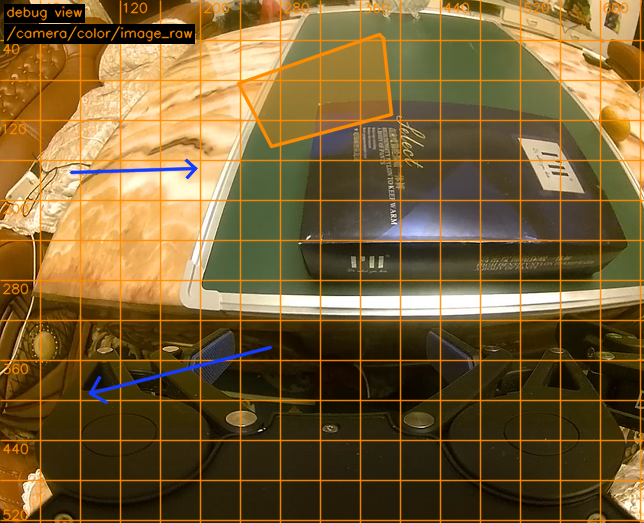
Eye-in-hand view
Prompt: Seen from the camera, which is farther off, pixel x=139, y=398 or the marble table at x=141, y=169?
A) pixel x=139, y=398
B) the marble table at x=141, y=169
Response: B) the marble table at x=141, y=169

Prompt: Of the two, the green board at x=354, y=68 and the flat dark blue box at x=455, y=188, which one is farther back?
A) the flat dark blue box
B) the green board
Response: B) the green board

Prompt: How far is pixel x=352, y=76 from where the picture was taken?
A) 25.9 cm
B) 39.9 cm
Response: B) 39.9 cm

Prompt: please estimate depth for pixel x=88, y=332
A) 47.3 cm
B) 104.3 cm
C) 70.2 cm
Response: C) 70.2 cm

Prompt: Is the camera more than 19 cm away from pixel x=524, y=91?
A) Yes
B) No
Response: A) Yes

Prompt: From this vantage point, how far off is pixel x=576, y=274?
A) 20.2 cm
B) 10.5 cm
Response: A) 20.2 cm

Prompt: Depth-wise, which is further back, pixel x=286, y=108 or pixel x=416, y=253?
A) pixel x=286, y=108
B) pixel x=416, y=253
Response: A) pixel x=286, y=108

